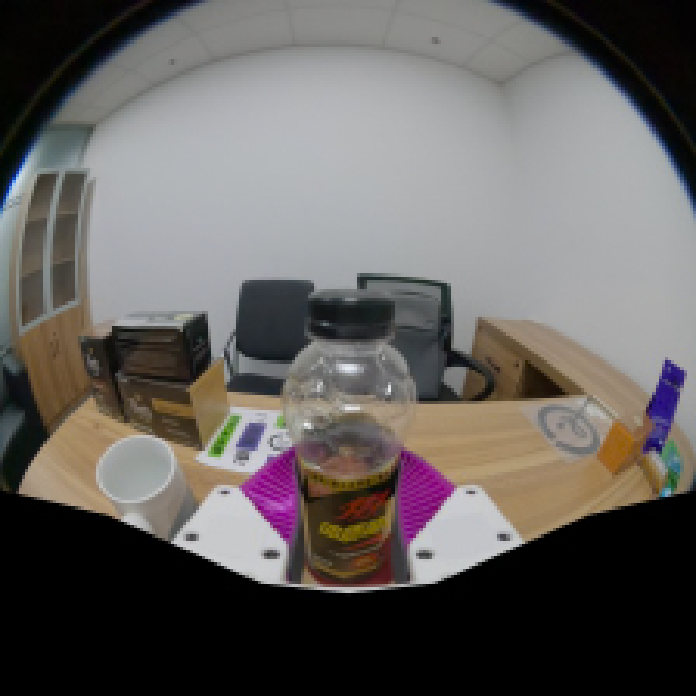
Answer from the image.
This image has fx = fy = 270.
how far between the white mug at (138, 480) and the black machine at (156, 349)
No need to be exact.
6 inches
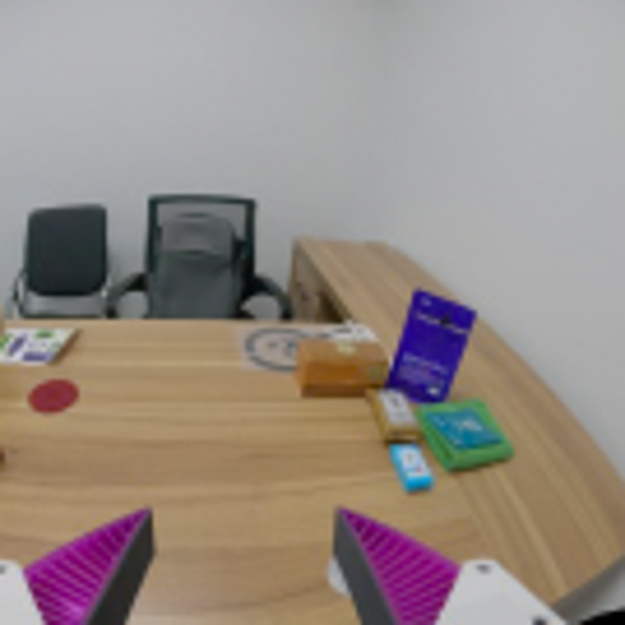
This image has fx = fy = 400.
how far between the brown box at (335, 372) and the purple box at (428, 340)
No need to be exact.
7 inches
